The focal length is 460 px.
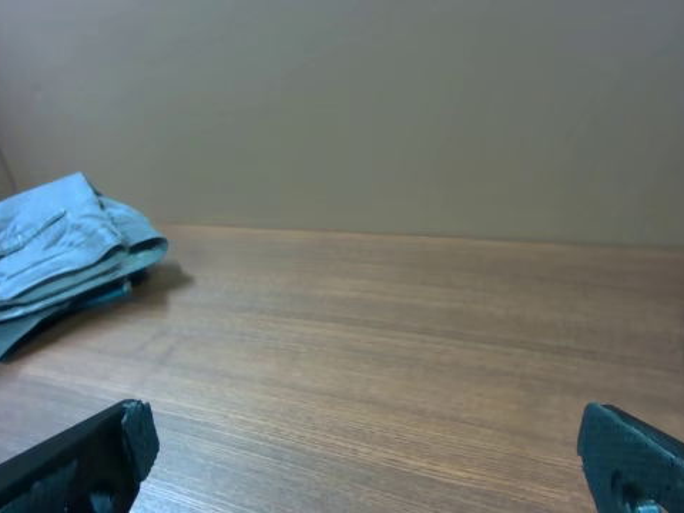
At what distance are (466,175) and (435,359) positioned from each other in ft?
0.899

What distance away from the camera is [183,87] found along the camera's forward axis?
0.686 m

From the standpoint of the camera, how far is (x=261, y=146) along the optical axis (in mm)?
680

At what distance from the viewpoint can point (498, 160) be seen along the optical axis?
1.819 ft

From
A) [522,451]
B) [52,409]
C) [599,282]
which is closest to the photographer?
[522,451]

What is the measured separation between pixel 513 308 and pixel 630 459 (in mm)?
399

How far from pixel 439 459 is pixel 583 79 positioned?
417 mm

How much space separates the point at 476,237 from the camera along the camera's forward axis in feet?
2.014

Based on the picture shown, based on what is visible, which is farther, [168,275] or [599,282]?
[168,275]

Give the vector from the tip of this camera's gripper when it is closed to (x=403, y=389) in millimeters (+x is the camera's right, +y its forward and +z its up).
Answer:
(46, 278, -73)

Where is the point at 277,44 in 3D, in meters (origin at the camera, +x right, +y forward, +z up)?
(-0.082, 0.597, 0.272)

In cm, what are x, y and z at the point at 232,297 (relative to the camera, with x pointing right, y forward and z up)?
(-12.7, 55.3, -4.8)

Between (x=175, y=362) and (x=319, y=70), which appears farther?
(x=319, y=70)

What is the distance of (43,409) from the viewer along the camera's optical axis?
1.345ft

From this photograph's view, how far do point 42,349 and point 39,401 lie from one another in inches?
3.83

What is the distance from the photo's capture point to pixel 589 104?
0.487 metres

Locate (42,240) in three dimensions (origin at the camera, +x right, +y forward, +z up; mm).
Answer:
(-355, 565, 19)

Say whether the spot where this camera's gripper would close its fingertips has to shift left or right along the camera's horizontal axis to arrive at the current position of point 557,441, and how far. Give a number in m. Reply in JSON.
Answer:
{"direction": "right", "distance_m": 0.142}

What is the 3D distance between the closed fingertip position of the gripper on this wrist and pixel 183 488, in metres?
0.275

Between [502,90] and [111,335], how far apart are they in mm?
509

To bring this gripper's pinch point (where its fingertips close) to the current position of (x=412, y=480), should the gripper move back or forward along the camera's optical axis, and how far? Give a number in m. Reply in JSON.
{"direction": "forward", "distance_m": 0.200}

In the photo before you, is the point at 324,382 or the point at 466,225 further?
the point at 466,225

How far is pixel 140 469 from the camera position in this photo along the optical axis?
9.2cm

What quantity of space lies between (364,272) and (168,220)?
16.83 inches

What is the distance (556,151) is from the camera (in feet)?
1.716

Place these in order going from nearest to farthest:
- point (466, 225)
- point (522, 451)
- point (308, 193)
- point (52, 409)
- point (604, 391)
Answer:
point (522, 451) < point (604, 391) < point (52, 409) < point (466, 225) < point (308, 193)

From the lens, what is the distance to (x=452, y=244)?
0.608 m
